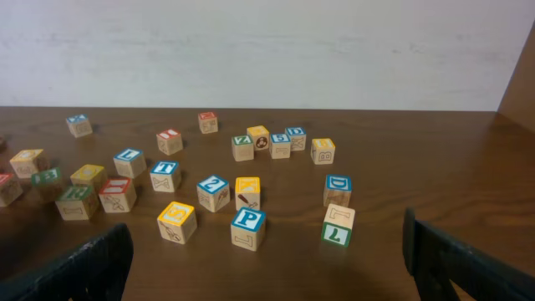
(1) I need the patterned cube at pixel column 212, row 188 at the yellow-faced cube at pixel column 322, row 150. Do I move it left or right in the picture?
Solution: Right
(2) With an aperture of 20 millimetres, is the gripper wide enough for the yellow-faced cube at pixel column 322, row 150? Yes or no?
Solution: No
